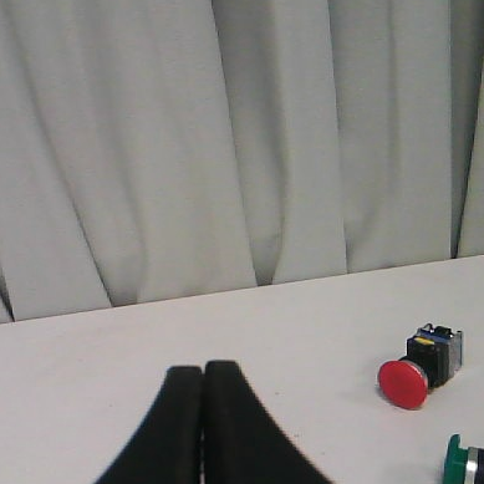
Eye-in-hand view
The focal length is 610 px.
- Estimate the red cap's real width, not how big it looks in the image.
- 3.3cm
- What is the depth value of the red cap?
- 43.8cm
